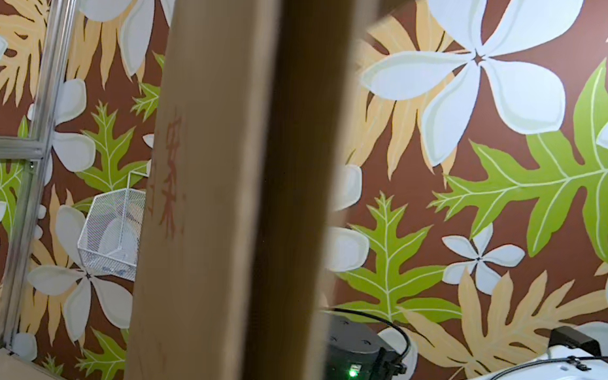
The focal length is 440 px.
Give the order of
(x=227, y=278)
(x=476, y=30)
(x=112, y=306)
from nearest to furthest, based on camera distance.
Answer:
1. (x=227, y=278)
2. (x=476, y=30)
3. (x=112, y=306)

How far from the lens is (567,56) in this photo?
717mm

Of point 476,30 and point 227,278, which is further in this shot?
point 476,30

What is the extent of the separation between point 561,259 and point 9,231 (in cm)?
91.3

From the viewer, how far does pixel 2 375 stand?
0.662 m

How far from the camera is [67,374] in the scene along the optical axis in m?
0.800

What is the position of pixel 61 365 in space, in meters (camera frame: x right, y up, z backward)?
(-0.503, -0.343, -0.800)

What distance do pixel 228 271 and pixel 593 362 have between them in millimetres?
474

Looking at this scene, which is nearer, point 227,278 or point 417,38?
point 227,278

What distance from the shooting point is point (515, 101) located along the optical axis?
2.365 ft

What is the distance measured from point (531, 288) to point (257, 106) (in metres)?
0.755

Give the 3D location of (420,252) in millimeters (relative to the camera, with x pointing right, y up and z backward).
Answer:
(167, -94, -737)

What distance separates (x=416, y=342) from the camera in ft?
2.445

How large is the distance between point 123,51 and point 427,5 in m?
0.474

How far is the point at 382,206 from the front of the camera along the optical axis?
2.414ft

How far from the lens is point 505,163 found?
0.726 m

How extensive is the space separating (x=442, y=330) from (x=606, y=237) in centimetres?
23.4

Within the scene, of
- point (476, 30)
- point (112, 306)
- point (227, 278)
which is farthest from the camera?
point (112, 306)

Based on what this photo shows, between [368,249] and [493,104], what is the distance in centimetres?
24.7

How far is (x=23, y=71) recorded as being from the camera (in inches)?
27.21

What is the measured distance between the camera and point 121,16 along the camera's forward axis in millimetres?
754

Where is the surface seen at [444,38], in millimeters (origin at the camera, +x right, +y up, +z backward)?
(180, 190, -719)

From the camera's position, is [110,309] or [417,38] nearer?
[417,38]
